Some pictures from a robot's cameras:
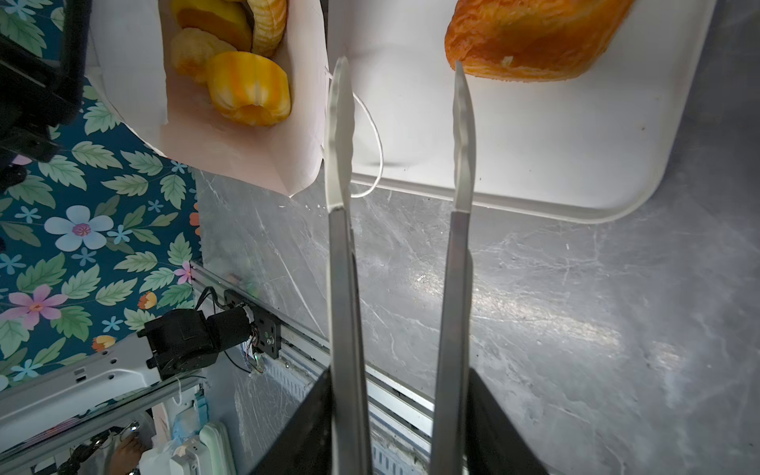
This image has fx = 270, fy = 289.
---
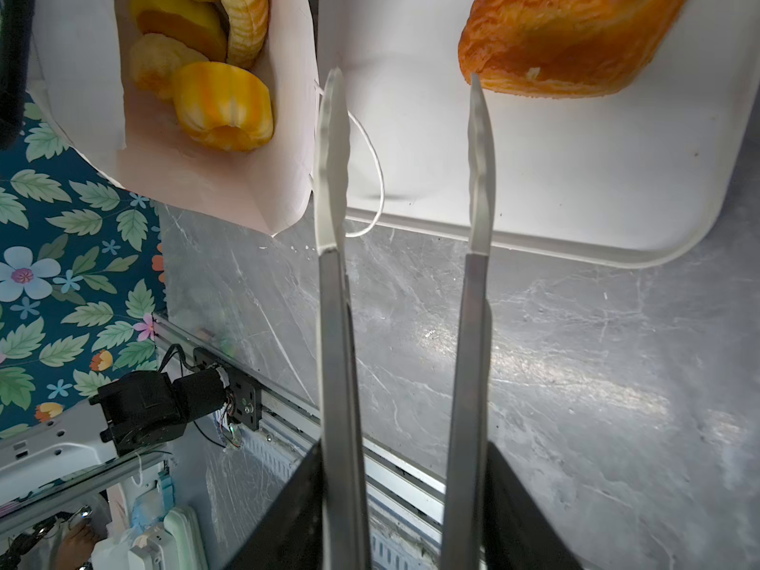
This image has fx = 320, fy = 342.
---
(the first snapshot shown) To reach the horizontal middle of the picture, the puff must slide left.
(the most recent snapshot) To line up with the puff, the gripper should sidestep right.
